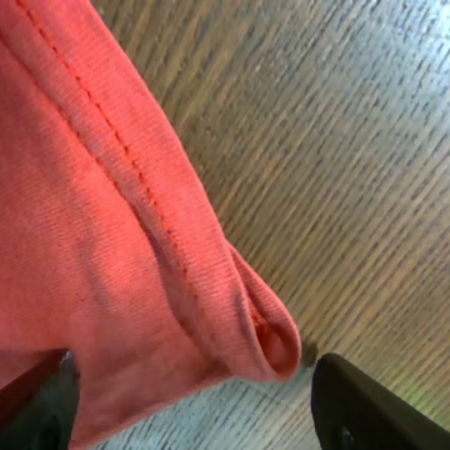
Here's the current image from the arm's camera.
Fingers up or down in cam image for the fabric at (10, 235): up
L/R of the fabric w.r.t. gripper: left
